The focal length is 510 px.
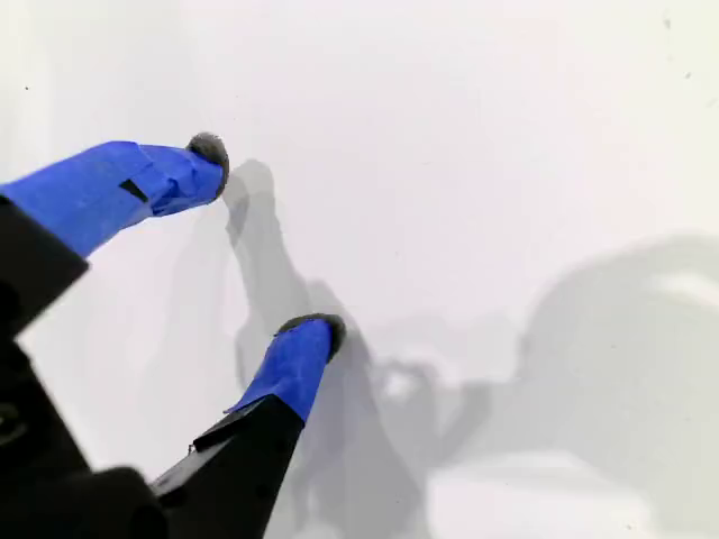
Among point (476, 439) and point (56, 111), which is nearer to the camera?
point (476, 439)

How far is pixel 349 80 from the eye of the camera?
0.138 meters

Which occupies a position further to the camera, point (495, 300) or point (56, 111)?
point (56, 111)

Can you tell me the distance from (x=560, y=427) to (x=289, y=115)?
0.113 m

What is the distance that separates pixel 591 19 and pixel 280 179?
0.295 ft

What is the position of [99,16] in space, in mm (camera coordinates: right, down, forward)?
(-92, -88, 177)

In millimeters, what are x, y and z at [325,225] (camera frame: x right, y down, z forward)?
(-11, -13, 149)

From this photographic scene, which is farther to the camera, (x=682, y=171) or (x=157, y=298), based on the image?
(x=157, y=298)

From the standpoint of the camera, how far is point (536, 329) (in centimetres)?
12.8

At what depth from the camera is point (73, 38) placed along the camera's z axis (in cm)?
18.5

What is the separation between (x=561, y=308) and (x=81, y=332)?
0.608 ft

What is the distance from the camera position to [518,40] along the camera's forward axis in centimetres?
11.8

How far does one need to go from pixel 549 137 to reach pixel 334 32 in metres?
0.064

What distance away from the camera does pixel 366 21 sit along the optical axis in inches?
5.23

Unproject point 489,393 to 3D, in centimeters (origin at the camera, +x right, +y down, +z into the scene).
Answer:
(3.4, 3.4, 13.7)

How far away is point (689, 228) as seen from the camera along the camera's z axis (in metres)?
0.109

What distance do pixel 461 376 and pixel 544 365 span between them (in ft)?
0.073

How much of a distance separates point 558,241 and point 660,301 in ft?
0.083

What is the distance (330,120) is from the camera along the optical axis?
142 mm

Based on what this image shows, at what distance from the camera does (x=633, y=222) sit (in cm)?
11.4

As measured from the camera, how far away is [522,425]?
13.5 cm
